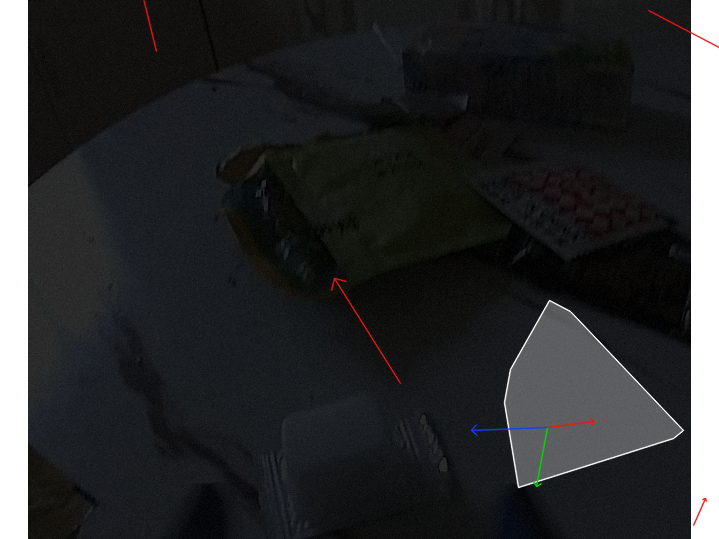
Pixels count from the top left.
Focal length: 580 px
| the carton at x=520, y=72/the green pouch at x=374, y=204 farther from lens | carton |
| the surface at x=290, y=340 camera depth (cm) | 19.0 |
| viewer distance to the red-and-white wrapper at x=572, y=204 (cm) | 20.6 |
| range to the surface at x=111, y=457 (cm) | 16.0 |
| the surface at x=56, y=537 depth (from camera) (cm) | 13.1 |
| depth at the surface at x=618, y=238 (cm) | 19.0 |
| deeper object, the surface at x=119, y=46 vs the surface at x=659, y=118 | surface at x=119, y=46 |
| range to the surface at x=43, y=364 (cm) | 19.6 |
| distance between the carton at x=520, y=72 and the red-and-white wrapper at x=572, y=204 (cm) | 10.1 |
